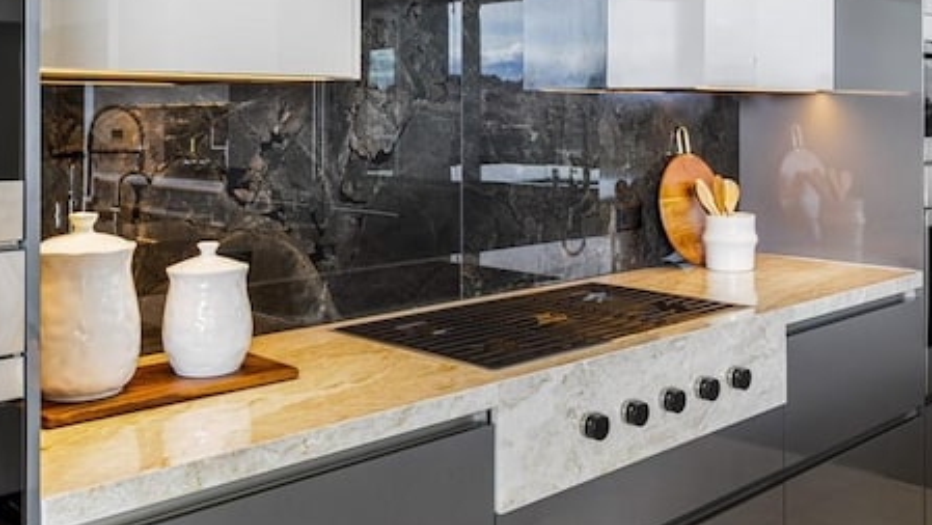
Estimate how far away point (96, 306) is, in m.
1.619
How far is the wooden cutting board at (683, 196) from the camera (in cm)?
308.2
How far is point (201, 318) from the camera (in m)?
1.774
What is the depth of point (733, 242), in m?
2.973
